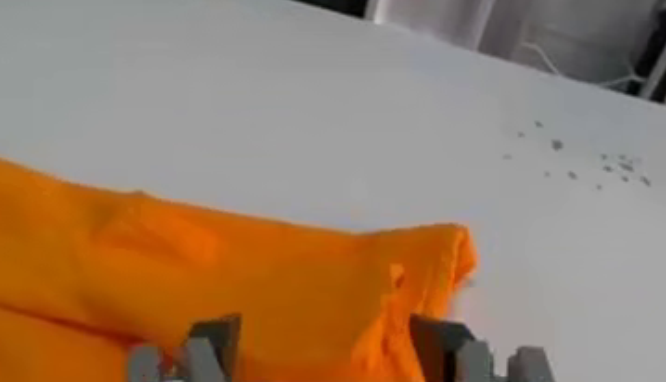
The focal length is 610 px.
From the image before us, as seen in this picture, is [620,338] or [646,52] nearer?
[620,338]

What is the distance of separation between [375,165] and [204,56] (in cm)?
18.7

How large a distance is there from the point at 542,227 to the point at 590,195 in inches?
2.75

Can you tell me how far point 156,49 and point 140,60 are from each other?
1.02 inches

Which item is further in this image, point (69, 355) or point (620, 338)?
point (620, 338)

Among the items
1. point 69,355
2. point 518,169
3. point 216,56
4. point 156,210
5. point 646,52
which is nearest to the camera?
point 69,355

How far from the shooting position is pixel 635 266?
393mm

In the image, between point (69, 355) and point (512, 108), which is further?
point (512, 108)

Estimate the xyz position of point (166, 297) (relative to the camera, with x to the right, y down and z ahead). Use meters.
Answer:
(-0.081, 0.051, 0.288)

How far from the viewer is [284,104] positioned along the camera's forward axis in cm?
46.8

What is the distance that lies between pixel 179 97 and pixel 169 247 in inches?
6.85

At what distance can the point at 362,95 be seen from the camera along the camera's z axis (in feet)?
1.665

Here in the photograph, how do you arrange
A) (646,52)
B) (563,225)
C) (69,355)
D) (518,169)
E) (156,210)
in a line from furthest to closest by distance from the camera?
(646,52) → (518,169) → (563,225) → (156,210) → (69,355)

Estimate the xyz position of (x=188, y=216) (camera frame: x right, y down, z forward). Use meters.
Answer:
(-0.079, 0.013, 0.325)

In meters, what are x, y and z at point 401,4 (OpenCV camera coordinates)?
(0.174, -0.480, 1.573)

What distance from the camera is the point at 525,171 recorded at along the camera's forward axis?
0.459m

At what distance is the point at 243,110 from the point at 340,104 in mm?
80

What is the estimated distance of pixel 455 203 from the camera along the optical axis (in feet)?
1.344

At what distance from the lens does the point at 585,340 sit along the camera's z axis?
0.332 metres

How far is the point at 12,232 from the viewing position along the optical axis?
0.297 meters

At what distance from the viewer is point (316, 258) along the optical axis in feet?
1.062

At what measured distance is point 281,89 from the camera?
487 millimetres

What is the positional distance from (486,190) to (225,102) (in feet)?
0.658
